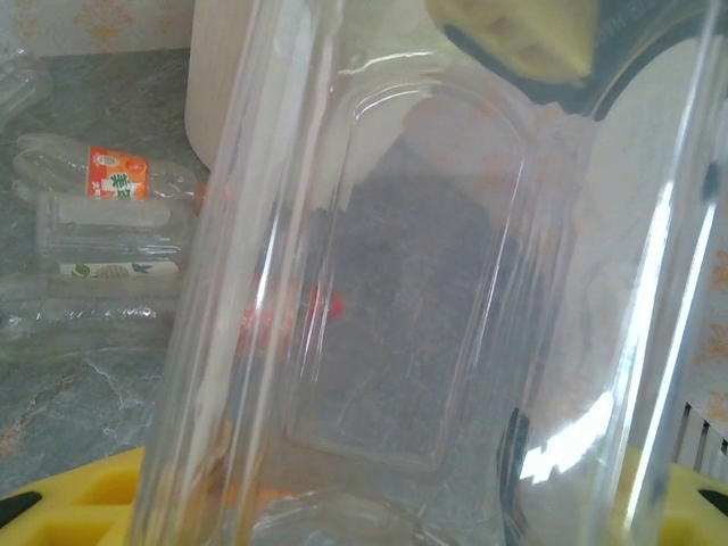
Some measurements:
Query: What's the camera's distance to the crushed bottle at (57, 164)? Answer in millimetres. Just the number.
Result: 324
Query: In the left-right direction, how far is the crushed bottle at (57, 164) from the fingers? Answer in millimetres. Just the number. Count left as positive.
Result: 226
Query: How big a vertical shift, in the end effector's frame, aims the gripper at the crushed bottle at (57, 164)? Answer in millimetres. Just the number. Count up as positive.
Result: 3
